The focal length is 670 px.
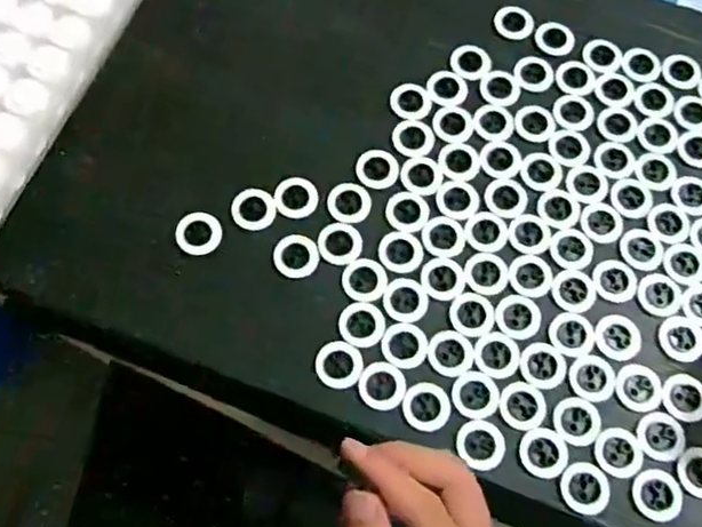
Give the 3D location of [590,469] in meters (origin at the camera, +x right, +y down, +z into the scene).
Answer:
(0.143, 0.123, 0.410)

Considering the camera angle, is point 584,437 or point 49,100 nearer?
point 584,437

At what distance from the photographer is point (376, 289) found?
0.430 metres

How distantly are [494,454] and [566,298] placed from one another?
111mm

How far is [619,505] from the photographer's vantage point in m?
0.406

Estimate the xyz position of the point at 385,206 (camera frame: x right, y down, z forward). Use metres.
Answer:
(0.023, -0.039, 0.449)

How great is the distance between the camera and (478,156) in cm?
46.6

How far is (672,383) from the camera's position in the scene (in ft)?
1.414

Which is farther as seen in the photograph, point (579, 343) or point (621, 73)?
point (621, 73)

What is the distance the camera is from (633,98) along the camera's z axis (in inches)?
19.47

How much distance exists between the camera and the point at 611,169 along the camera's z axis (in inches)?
18.61

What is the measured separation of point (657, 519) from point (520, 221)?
197 millimetres

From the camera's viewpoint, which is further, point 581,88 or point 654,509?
point 581,88

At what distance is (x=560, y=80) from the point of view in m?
0.493

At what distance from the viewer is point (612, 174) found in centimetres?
47.2

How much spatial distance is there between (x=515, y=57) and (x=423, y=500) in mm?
334

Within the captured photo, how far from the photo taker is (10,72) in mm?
466

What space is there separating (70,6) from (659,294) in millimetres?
466

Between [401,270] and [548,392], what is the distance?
0.117 m

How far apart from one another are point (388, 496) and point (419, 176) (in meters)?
0.223

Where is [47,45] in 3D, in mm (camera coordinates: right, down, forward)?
(-222, -160, 475)
